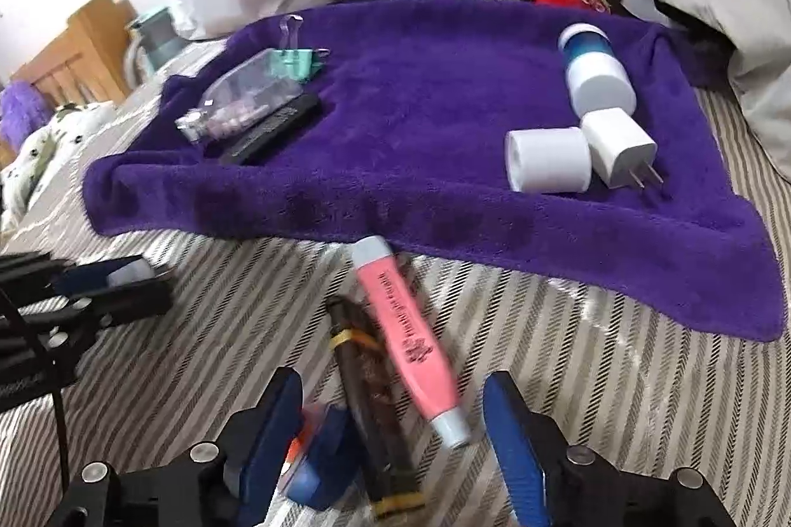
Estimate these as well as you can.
Query: Where would the white charger plug land, top or bottom, once the image is given a quarter-turn clockwise? Return JSON.
Result: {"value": "bottom"}
Query: Moving sideways at a steady speed, the white charger plug would exit the picture quickest by heading which way, right or left? Return JSON.
Result: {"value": "right"}
